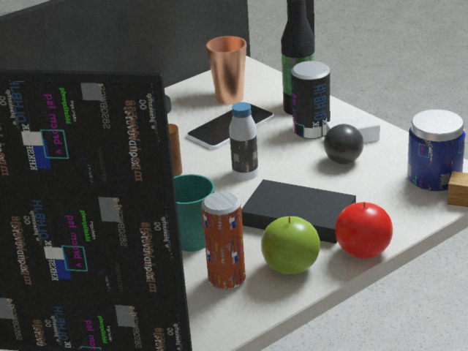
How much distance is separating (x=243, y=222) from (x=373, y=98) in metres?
1.972

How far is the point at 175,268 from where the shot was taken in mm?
1050

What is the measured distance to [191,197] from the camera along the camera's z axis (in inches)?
58.64

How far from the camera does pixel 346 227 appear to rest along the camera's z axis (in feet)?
4.577

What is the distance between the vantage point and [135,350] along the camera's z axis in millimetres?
1122

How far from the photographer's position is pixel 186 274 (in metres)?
1.422

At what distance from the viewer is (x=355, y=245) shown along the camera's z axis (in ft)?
4.565

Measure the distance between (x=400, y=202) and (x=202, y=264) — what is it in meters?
0.334

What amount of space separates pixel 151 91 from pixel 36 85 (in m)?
0.114

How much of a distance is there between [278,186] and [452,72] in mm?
2130

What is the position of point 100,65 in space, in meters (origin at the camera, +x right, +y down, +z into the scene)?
(-0.244, -0.201, 1.817)

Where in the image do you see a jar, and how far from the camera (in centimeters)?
[435,148], 152.1 centimeters

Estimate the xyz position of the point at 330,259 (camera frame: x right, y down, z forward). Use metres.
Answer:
(0.140, 0.122, 1.431)

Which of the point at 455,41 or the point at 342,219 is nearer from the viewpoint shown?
the point at 342,219

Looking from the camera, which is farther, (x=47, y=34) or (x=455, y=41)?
(x=455, y=41)

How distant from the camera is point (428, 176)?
5.087ft

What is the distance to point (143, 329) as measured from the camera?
43.42 inches

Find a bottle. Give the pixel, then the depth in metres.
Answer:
(243, 142), 1.590 metres

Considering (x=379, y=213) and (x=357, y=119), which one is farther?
(x=357, y=119)
